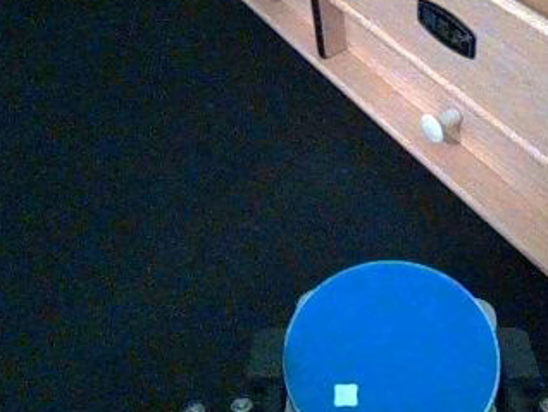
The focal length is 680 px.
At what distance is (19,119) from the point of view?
33.2 cm

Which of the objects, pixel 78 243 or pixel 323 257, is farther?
pixel 78 243

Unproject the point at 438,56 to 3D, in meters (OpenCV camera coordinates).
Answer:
(0.060, -0.055, 0.239)

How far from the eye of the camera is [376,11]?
0.859ft

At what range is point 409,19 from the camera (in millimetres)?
244

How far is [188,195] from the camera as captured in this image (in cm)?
28.7

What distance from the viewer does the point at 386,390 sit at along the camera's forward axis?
140 millimetres

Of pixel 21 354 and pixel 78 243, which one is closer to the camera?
pixel 21 354

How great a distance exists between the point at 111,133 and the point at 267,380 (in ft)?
0.646

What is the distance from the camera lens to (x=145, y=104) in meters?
0.325

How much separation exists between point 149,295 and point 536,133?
14.9 centimetres

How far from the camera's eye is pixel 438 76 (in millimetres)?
245

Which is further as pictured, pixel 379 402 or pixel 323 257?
pixel 323 257

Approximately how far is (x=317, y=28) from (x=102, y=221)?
0.409 feet

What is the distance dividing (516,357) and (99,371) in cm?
14.9

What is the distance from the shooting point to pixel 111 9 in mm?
380

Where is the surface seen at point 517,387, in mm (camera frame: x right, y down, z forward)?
(52, 38, 142)
